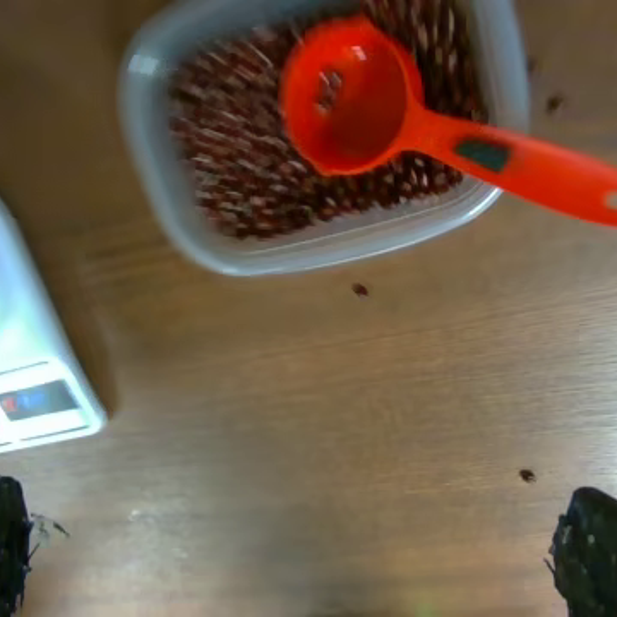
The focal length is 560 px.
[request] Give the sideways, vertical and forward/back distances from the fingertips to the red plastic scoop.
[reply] 2.4 centimetres right; 4.7 centimetres up; 18.2 centimetres forward.
